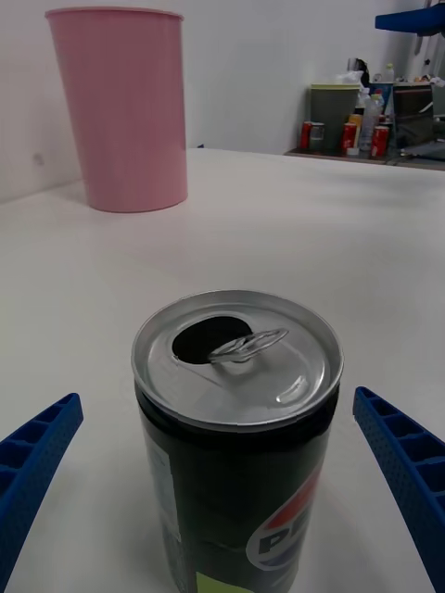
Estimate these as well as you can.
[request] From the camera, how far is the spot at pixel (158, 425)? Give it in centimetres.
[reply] Around 8.1 centimetres
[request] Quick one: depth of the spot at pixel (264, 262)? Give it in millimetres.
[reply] Around 360 millimetres
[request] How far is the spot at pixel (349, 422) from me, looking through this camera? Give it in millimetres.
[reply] Around 193 millimetres
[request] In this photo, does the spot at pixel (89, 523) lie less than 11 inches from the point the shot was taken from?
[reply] Yes
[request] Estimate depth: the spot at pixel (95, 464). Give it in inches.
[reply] Around 6.9 inches
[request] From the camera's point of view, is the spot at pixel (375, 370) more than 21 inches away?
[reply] No
